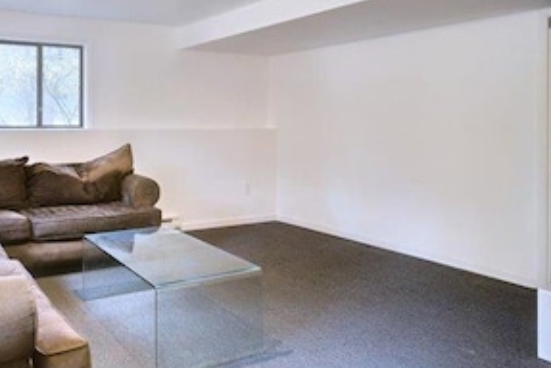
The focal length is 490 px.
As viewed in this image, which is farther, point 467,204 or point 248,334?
point 467,204

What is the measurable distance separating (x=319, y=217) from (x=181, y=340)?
3.11m

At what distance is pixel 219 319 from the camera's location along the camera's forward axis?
3076mm

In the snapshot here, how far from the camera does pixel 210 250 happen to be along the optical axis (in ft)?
10.6

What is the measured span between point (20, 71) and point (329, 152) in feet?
10.8

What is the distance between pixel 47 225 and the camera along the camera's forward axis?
11.4ft

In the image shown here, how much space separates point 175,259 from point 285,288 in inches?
41.3

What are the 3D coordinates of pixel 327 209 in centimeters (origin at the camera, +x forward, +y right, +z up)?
(559, 47, -25)

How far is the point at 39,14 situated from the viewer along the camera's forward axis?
420cm

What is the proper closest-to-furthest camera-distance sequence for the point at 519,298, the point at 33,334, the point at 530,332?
the point at 33,334, the point at 530,332, the point at 519,298

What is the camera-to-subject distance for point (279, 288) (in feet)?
12.2

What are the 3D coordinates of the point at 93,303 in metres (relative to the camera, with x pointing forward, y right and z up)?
(3.12, -1.21, -0.79)

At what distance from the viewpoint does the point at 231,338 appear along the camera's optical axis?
2.84 m

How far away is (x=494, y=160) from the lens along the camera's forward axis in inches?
167

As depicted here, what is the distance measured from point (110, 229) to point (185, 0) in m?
2.05

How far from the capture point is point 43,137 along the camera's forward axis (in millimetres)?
4264

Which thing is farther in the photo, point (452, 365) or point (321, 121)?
point (321, 121)

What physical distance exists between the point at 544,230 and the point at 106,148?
361cm

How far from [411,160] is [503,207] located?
0.82m

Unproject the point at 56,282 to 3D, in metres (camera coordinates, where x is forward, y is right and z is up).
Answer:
(3.43, -1.62, -0.73)

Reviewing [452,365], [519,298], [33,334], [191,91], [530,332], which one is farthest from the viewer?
[191,91]

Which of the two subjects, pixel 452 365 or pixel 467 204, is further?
pixel 467 204

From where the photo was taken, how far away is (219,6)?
4.28 m
